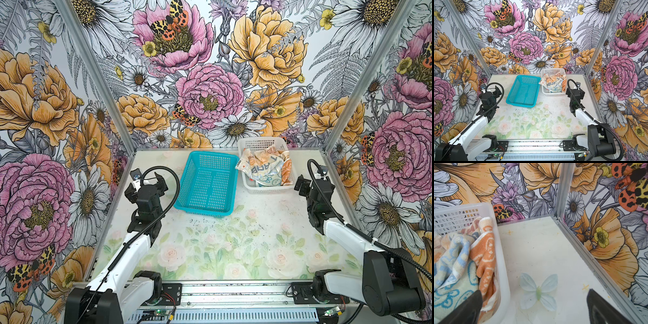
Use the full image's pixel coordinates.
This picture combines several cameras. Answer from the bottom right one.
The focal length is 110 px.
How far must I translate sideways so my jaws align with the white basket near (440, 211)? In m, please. left 0.296 m
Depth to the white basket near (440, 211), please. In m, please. approx. 0.337 m
